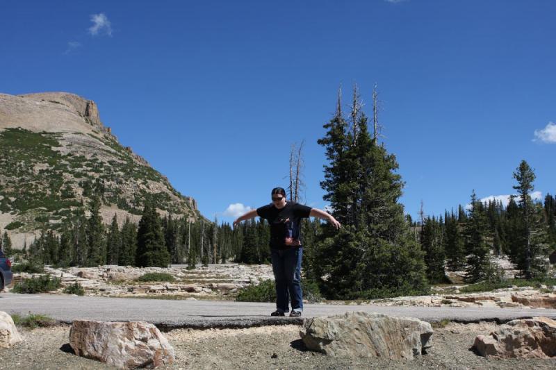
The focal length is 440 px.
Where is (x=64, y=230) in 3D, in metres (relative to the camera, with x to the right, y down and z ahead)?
(-36.56, 7.73, 75.75)

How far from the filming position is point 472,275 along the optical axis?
44.6 m

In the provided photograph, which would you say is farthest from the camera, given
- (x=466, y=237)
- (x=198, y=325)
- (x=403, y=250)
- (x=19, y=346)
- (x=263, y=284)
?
(x=466, y=237)

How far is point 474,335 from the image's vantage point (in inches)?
297

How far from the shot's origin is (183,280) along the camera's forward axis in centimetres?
3281

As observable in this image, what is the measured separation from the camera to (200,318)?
7035 mm

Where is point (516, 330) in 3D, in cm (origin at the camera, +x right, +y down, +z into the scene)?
(371, 226, 688)

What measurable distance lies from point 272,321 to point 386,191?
1585 centimetres

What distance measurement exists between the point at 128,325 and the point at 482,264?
4531 centimetres

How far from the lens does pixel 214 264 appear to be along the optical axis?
7888cm

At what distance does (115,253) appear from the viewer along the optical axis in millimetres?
67938

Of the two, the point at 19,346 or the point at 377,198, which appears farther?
the point at 377,198

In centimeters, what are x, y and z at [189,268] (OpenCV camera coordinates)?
(-1053, 991, 5262)

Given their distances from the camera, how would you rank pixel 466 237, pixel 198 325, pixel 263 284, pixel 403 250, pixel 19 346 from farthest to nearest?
pixel 466 237 > pixel 403 250 > pixel 263 284 > pixel 198 325 > pixel 19 346

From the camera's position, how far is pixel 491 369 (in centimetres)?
623

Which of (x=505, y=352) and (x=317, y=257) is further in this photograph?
(x=317, y=257)

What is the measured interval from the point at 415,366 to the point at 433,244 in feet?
155

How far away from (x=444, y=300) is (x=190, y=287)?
1456 cm

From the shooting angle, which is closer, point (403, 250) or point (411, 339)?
point (411, 339)

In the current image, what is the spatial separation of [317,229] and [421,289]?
5.47 m

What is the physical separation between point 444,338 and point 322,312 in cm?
240

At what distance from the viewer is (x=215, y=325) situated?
6664 mm

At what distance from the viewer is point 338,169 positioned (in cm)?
2233
